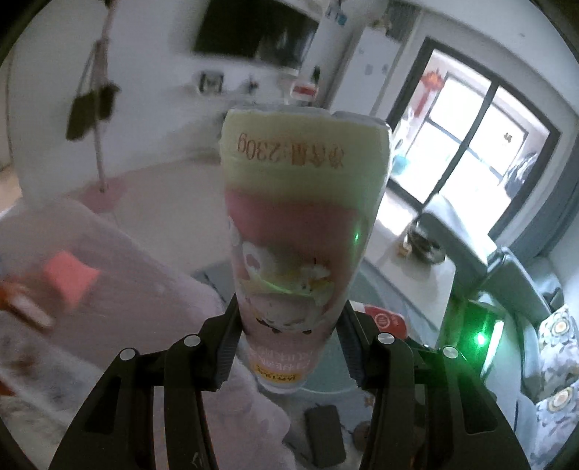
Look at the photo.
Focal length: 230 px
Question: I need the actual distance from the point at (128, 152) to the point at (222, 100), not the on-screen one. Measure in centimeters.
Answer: About 82.7 cm apart.

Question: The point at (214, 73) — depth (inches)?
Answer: Roughly 50.9 in.

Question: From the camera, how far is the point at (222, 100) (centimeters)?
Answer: It's 152.4 cm away.

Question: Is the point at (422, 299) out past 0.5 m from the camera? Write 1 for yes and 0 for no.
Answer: 1

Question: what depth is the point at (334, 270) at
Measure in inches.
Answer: 2.6 in.

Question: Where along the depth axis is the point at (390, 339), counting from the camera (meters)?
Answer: Around 0.072 m.

